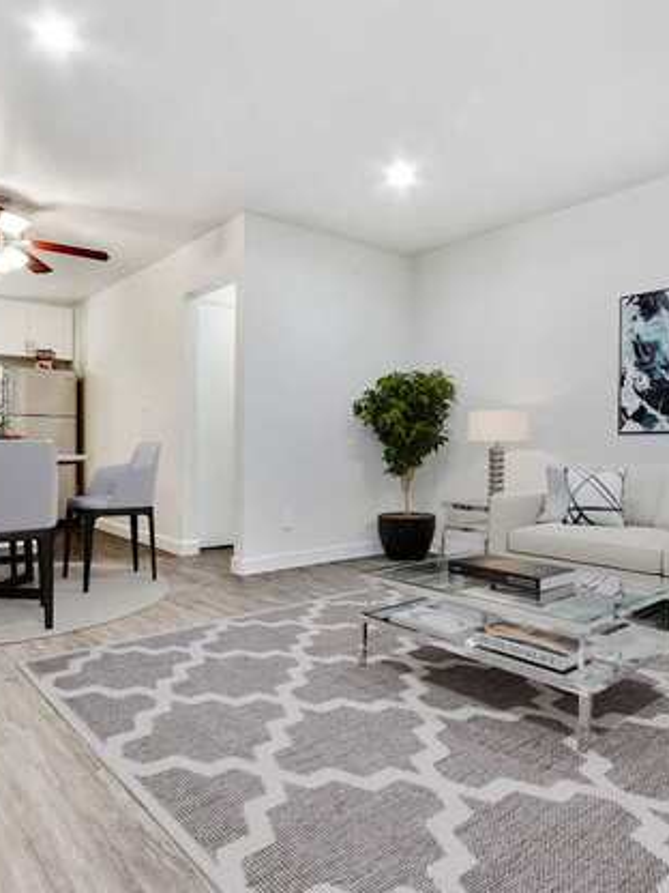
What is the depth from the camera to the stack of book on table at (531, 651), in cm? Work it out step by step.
Edges: (476, 631), (578, 661)
Physical size across the line of sight ≈ 37.5 cm
Size in pixels = √((578 − 476)² + (661 − 631)²) = 106 px
Focal length ≈ 640 px
Depth = focal length × physical size ÷ size in pixels = 640 × 37.5 ÷ 106 = 226.4 cm
